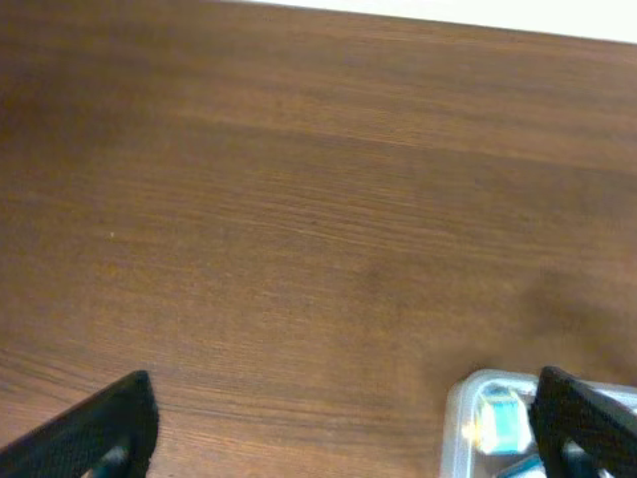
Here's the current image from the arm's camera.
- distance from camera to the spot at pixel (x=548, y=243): 15 inches
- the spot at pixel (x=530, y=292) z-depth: 14 inches
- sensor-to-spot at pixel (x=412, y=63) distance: 17 inches
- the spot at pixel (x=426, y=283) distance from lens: 15 inches
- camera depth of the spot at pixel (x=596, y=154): 16 inches
